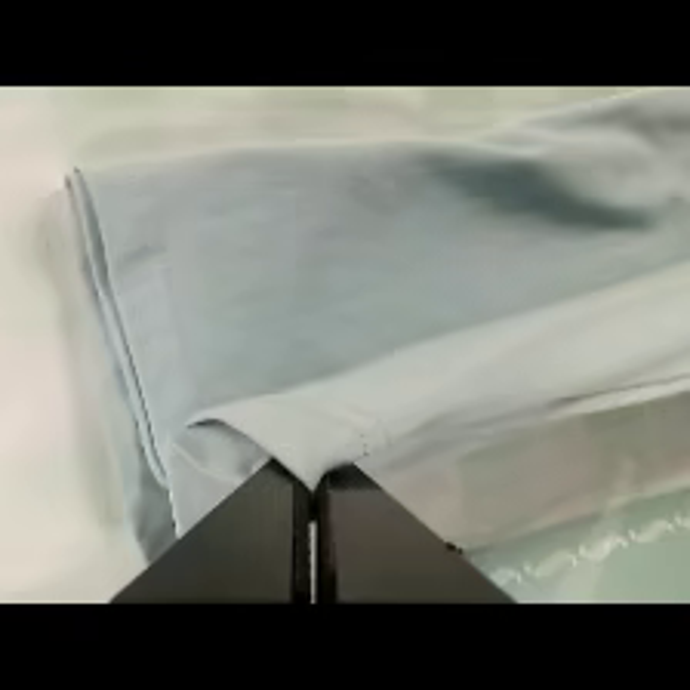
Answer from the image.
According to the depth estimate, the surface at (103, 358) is twenty-seven centimetres from the camera.
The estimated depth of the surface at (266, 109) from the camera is thirty centimetres.
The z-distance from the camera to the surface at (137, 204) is twenty-eight centimetres.
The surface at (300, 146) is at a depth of thirty centimetres.
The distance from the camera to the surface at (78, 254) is twenty-seven centimetres.
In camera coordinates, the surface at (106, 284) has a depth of twenty-seven centimetres.
